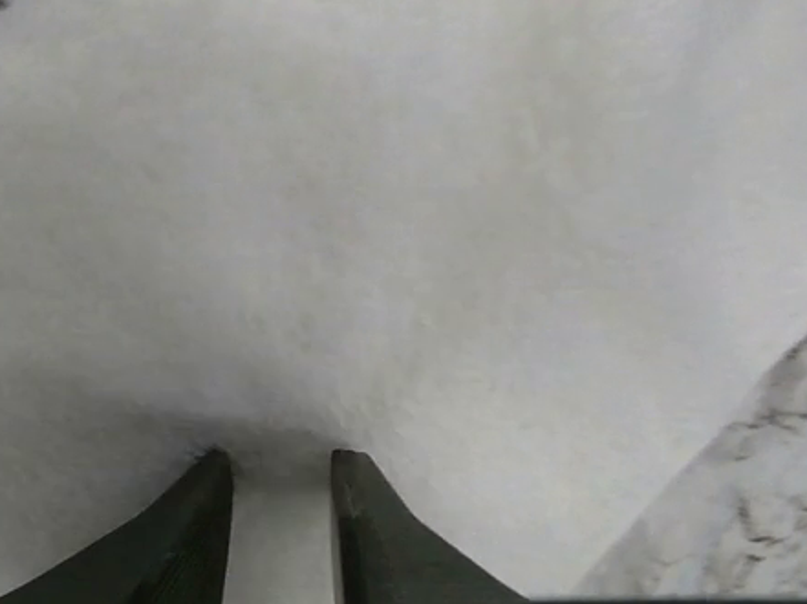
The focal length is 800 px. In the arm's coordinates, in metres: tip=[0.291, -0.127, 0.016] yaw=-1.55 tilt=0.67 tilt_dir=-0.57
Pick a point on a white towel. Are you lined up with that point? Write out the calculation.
White towel: pixel (416, 189)
Spot straight below the gripper: (263, 450)
Gap right in the image ~ 0.030 m
Gap up in the image ~ 0.049 m
Image right, in the arm's axes = (cos(yaw), sin(yaw)) = (cos(-1.55), sin(-1.55)) = (0.021, -1.000)
Image up, in the arm's axes = (-sin(yaw), cos(yaw)) = (1.000, 0.021)
Move = gap right * image right + gap up * image up = 0.030 * (0.021, -1.000) + 0.049 * (1.000, 0.021) = (0.050, -0.029) m
Goal = tip + move = (0.291, -0.127) + (0.050, -0.029) = (0.341, -0.156) m
Distance to move = sqrt(0.050**2 + (-0.029)**2) = 0.058 m
Lined up (within 0.02 m)? 0.058 >= 0.02, so no
